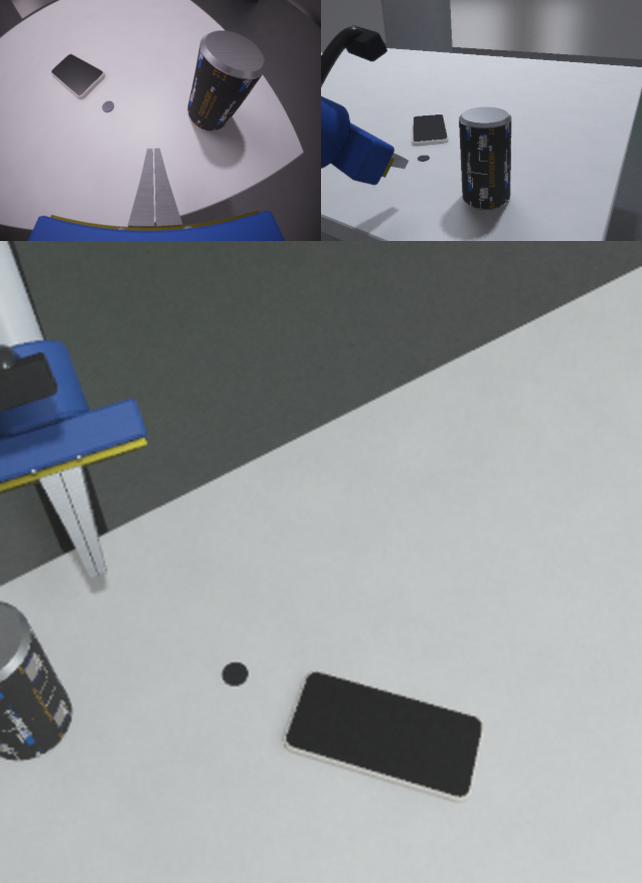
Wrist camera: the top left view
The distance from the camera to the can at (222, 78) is 0.117 metres.
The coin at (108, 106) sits 0.237 metres from the camera.
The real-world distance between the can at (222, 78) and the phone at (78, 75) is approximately 0.264 metres.
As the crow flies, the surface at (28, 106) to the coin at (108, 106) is 0.206 metres.
